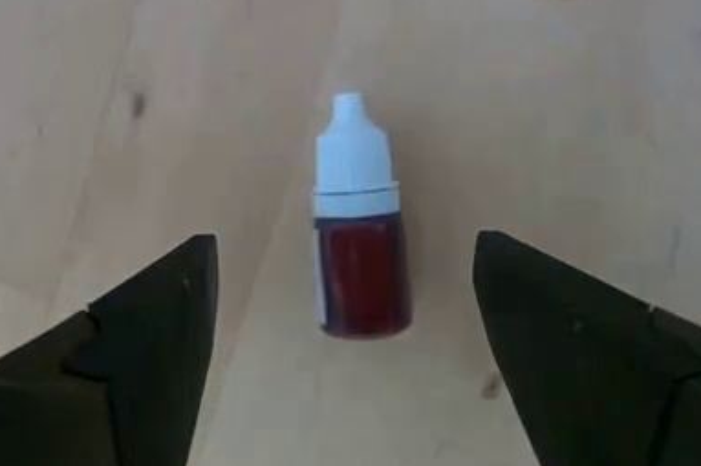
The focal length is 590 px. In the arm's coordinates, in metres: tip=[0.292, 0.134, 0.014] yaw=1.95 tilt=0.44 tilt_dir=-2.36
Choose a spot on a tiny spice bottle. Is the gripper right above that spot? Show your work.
Tiny spice bottle: at (363, 278)
Going straight down, the gripper lands at: (345, 251)
Offset right in the picture ≈ 0.004 m
Offset up in the picture ≈ -0.005 m
Picture right, in the arm's axes = (cos(yaw), sin(yaw)) = (cos(1.95), sin(1.95)) = (-0.370, 0.929)
Picture up, in the arm's axes = (-sin(yaw), cos(yaw)) = (-0.929, -0.370)
Move = offset right · picture right + offset up · picture up = 0.004 · (-0.370, 0.929) + (-0.005) · (-0.929, -0.370) = (0.003, 0.006) m
New position = tip + move = (0.292, 0.134) + (0.003, 0.006) = (0.295, 0.140) m
Distance to move = √(0.003² + 0.006²) = 0.007 m
Lined up (within 0.02 m)? 0.007 < 0.02, so yes
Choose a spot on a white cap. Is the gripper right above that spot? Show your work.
White cap: at (354, 192)
Going straight down, the gripper lands at: (345, 251)
Offset right in the picture ≈ 0.002 m
Offset up in the picture ≈ 0.011 m
Picture right, in the arm's axes = (cos(yaw), sin(yaw)) = (cos(1.95), sin(1.95)) = (-0.370, 0.929)
Picture up, in the arm's axes = (-sin(yaw), cos(yaw)) = (-0.929, -0.370)
Move = offset right · picture right + offset up · picture up = 0.002 · (-0.370, 0.929) + 0.011 · (-0.929, -0.370) = (-0.011, -0.002) m
New position = tip + move = (0.292, 0.134) + (-0.011, -0.002) = (0.281, 0.132) m
Distance to move = √((-0.011)² + (-0.002)²) = 0.011 m
Lined up (within 0.02 m)? 0.011 < 0.02, so yes
